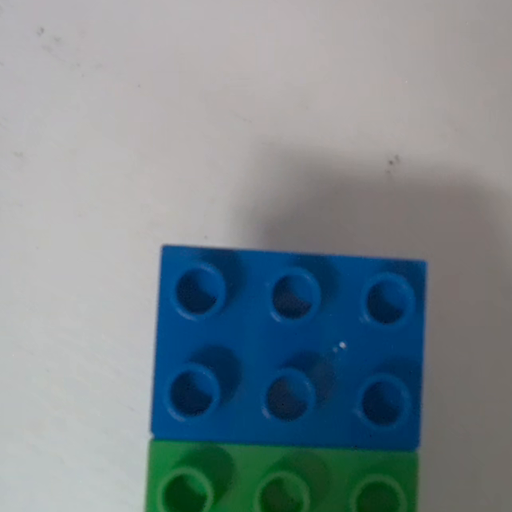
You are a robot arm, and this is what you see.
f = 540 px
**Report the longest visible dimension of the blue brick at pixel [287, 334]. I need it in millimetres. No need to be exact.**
43 mm

